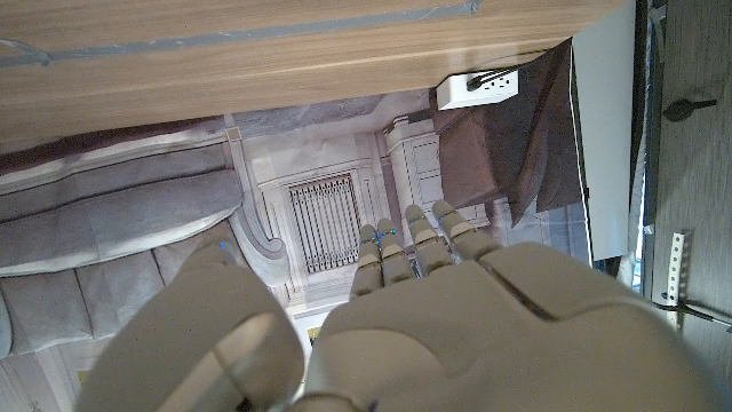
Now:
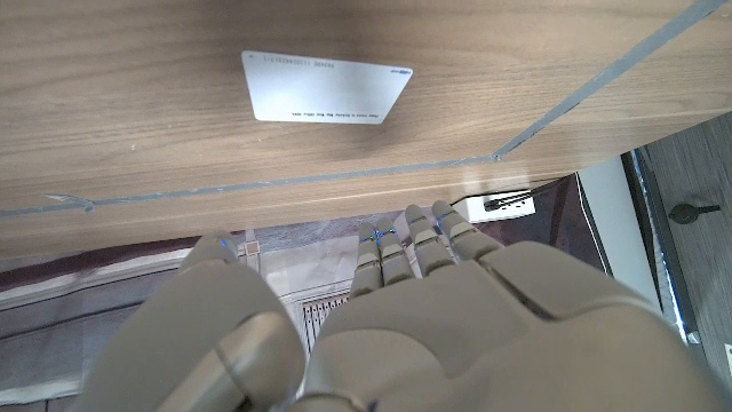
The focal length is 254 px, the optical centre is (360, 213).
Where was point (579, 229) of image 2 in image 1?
[561, 117]
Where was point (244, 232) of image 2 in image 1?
[223, 117]
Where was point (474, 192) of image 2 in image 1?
[458, 68]
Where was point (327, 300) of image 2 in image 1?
[312, 184]
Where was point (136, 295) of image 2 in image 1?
[127, 180]
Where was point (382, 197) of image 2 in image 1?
[359, 70]
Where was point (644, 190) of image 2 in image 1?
[647, 85]
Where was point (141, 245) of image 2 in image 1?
[120, 131]
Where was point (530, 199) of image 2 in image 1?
[514, 75]
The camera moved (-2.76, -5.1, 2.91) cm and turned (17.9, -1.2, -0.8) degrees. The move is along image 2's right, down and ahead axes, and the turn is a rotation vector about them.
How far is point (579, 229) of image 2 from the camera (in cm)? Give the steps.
Match in image 1: (561, 117)
Lens distortion: small, but non-square pixels can throw off triangulation
Depth: about 62.3 cm
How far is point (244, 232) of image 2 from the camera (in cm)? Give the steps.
Match in image 1: (223, 117)
Lens distortion: small, but non-square pixels can throw off triangulation
Depth: about 53.2 cm
